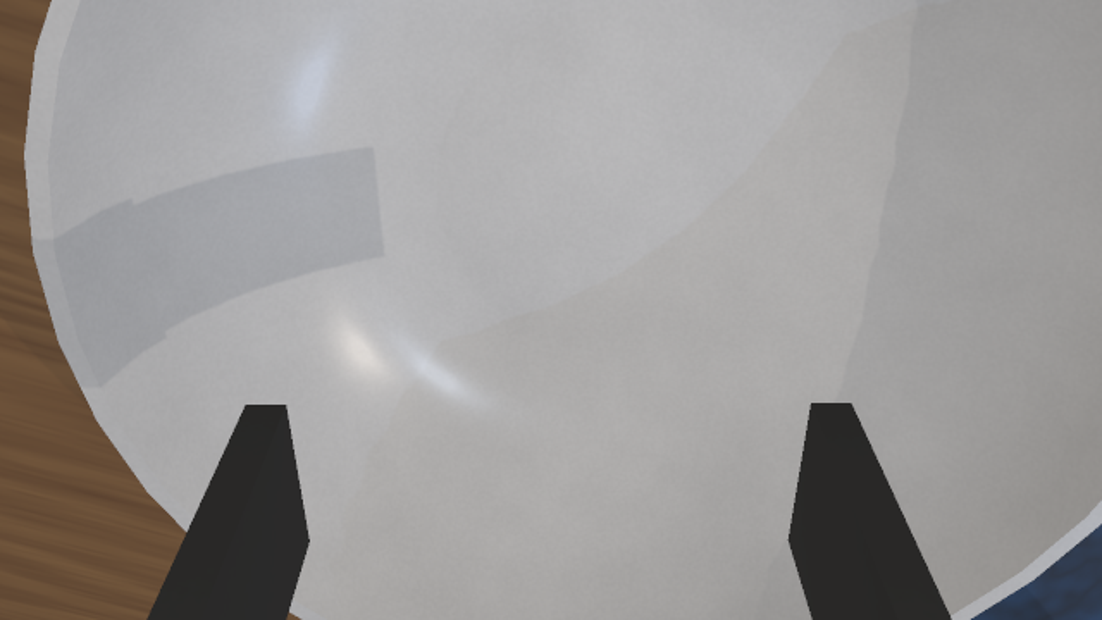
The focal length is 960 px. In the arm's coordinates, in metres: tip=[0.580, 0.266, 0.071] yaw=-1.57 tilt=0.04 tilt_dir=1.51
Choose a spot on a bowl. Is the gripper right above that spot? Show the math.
Bowl: at (586, 281)
Going straight down, the gripper lands at: (562, 206)
Offset right in the picture ≈ 0.004 m
Offset up in the picture ≈ -0.015 m
Picture right, in the arm's axes = (cos(yaw), sin(yaw)) = (cos(-1.57), sin(-1.57)) = (0.001, -1.000)
Picture up, in the arm's axes = (-sin(yaw), cos(yaw)) = (1.000, 0.001)
Move = offset right * picture right + offset up * picture up = 0.004 * (0.001, -1.000) + (-0.015) * (1.000, 0.001) = (-0.015, -0.004) m
New position = tip + move = (0.580, 0.266) + (-0.015, -0.004) = (0.565, 0.262) m
Length of the move = sqrt((-0.015)^2 + (-0.004)^2) = 0.016 m
Lined up (within 0.02 m)? 0.016 < 0.02, so yes
